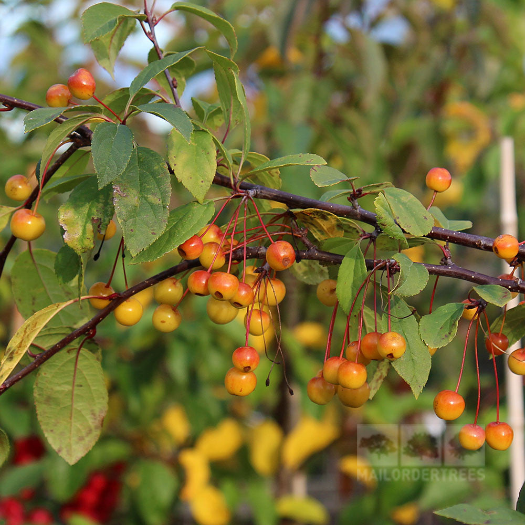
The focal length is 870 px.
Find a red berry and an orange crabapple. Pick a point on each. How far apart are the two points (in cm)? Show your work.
Red berry: at (448, 405), depth: about 34.6 cm
Orange crabapple: at (240, 382), depth: about 34.9 cm
Gap in the image plane: about 8.3 cm
Depth gap = 34.9 - 34.6 = 0.3 cm
Straight-line distance = sqrt(gap in the image plane^2 + depth gap^2) = sqrt(8.3^2 + 0.3^2) = 8.3 cm
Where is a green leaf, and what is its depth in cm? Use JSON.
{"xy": [71, 402], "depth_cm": 36.0}
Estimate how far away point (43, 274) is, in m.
0.391
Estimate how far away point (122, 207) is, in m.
0.320
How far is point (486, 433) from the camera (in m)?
0.361
